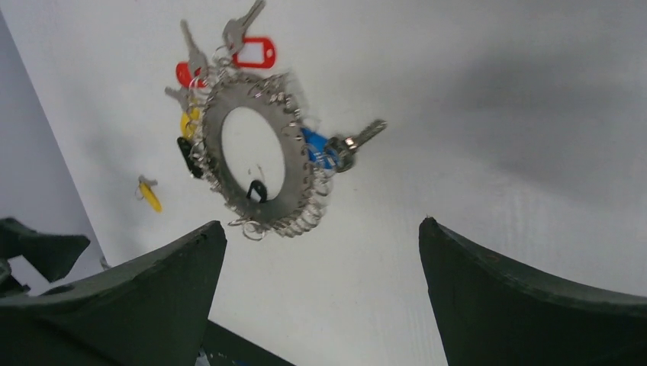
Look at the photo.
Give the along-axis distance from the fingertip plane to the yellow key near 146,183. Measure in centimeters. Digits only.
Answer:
20.5
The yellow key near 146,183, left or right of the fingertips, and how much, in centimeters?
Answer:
23.9 to the left
